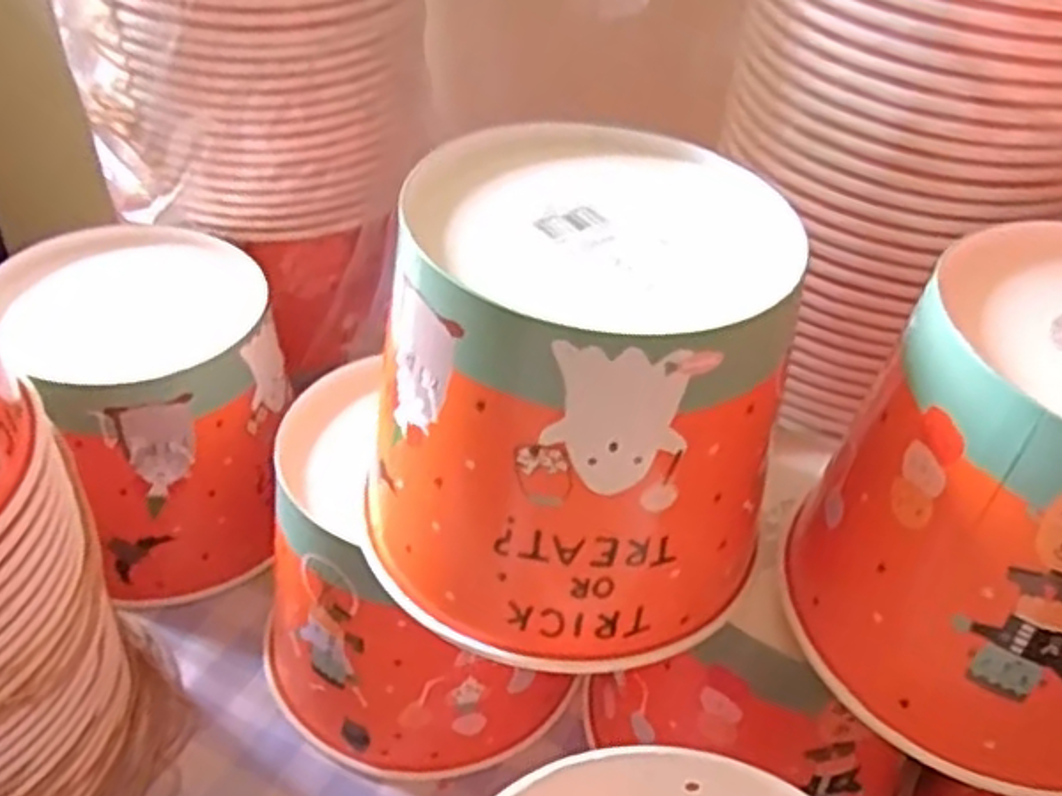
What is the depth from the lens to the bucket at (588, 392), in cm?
36.3
